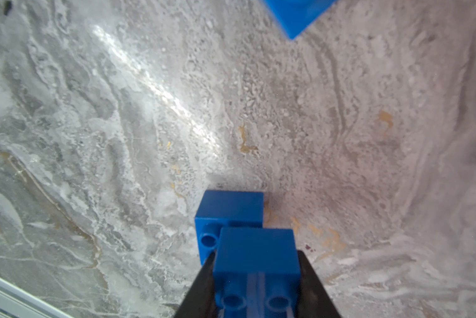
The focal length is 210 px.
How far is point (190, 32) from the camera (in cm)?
8.3
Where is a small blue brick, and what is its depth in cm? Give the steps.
Location: (256, 268)
Edges: (214, 280), (299, 281)
Apparent size = √((299 − 214)² + (281 − 280)²) = 85 px
Physical size ≈ 2.9 cm
Depth = focal length × physical size ÷ apparent size = 210 × 2.9 ÷ 85 = 7.2 cm
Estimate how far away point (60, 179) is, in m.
0.116
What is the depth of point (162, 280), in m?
0.148
